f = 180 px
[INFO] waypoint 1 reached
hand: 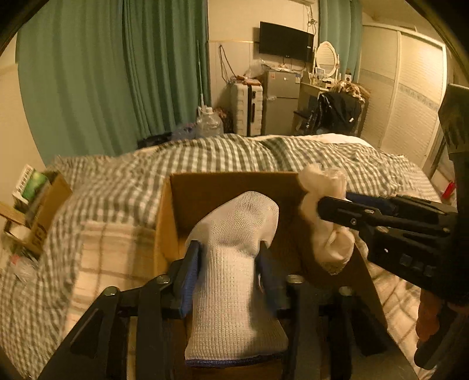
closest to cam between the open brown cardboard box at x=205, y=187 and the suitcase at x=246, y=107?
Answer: The open brown cardboard box.
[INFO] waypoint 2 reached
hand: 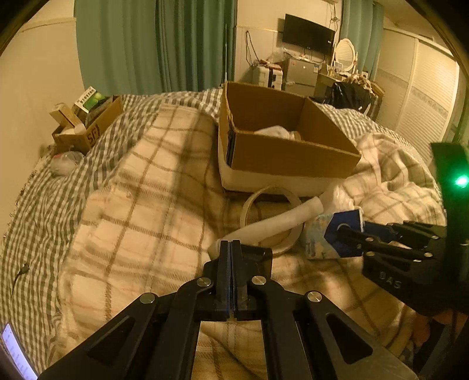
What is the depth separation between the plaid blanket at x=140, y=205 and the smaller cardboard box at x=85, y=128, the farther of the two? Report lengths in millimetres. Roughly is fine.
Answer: 124 mm.
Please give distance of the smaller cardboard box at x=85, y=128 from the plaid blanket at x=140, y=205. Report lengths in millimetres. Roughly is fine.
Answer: 338 mm.
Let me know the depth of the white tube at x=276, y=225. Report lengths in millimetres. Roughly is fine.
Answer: 187 mm.
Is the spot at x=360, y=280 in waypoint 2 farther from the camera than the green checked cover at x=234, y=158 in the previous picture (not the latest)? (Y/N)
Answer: N.
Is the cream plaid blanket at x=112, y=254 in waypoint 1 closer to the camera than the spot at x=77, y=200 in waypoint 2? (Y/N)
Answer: Y.
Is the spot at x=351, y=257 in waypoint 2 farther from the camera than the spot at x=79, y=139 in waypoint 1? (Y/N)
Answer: N.
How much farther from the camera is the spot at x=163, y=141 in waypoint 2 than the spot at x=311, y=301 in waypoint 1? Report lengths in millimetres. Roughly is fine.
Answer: 210 mm.
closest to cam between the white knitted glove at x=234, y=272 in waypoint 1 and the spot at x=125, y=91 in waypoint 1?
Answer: The white knitted glove at x=234, y=272 in waypoint 1.
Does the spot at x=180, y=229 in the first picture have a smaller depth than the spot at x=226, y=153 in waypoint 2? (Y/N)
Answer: N.
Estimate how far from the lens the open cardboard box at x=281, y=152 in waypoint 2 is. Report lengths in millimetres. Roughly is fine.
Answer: 190 mm.
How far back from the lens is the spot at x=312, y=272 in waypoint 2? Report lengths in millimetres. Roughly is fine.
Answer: 176 mm.
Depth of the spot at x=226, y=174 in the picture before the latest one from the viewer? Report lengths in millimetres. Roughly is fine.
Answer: 204 mm.
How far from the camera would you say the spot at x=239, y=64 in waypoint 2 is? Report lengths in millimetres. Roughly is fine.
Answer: 1767 mm.
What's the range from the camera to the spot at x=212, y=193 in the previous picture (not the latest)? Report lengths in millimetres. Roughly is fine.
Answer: 219 mm.
